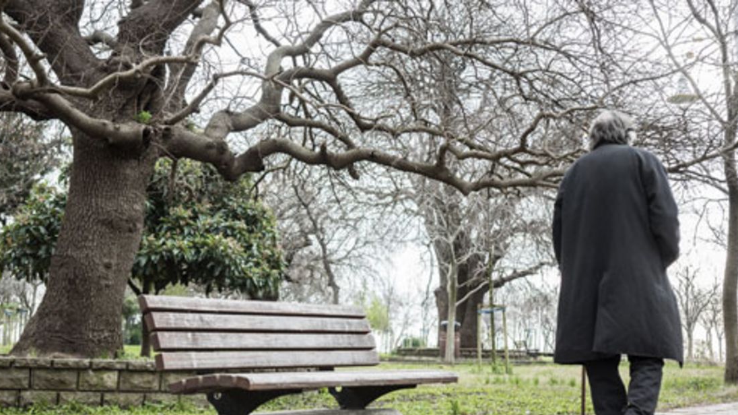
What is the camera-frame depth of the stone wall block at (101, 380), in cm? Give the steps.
Edge pixels: (79, 380), (118, 381)
Physical size parallel to the image plane ≈ 37.1 cm
Apparent size = √((118 − 79)² + (381 − 380)²) = 39 px
Focal length ≈ 760 px
Depth = focal length × physical size / apparent size = 760 × 37.1 / 39 = 723.0 cm
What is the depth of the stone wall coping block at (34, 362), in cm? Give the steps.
Edge pixels: (13, 362), (53, 363)
Physical size parallel to the image plane ≈ 36.5 cm
Apparent size = √((53 − 13)² + (363 − 362)²) = 40 px
Depth = focal length × physical size / apparent size = 760 × 36.5 / 40 = 693.5 cm
